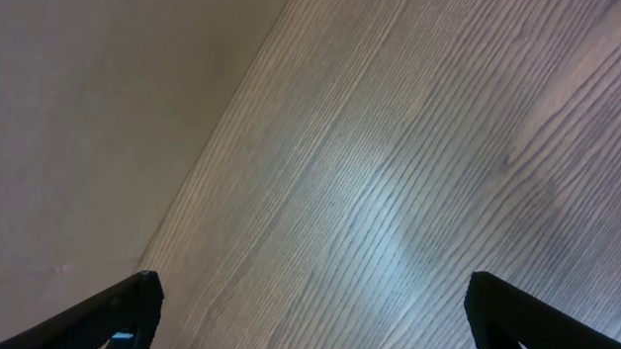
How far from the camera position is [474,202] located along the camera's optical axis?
37.2cm

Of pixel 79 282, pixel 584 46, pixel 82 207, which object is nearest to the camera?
pixel 584 46

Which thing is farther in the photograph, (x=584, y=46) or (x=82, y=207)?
(x=82, y=207)

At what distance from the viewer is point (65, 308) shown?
45.8cm

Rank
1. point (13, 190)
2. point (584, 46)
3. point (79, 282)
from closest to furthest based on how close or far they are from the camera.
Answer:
point (13, 190), point (584, 46), point (79, 282)

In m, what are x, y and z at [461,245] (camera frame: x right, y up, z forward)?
(0.175, -0.083, 0.372)

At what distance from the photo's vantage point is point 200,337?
48.1cm

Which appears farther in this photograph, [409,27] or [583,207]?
[409,27]

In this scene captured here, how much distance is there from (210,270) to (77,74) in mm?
310

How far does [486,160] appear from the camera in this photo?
371 millimetres

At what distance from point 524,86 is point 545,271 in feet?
0.675

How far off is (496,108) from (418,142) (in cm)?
9.5

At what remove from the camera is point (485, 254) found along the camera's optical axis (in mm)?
363

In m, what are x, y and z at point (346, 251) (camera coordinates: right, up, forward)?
(0.047, -0.100, 0.417)

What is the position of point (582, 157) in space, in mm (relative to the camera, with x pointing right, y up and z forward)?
(290, 18, 340)

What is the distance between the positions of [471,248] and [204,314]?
385 mm

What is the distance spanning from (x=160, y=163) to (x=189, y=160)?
0.163 feet

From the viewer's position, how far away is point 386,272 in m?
0.398

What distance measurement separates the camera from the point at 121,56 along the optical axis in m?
0.335

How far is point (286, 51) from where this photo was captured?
1.557ft

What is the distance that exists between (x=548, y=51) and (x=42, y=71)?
20.42 inches

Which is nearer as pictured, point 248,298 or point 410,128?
point 410,128

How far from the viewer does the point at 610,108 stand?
13.21 inches
